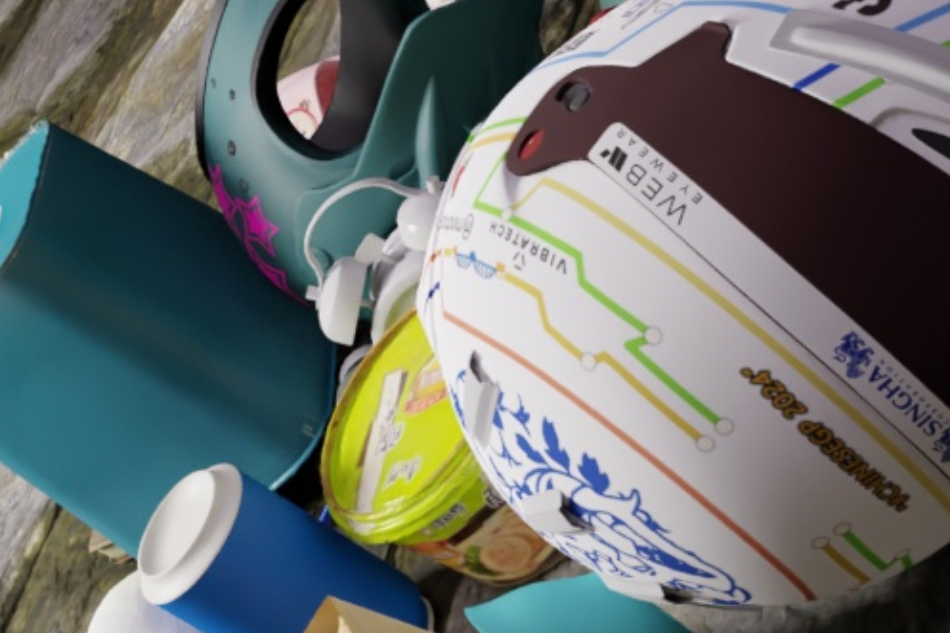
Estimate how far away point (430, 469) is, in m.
0.845
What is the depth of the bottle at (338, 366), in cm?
112.2
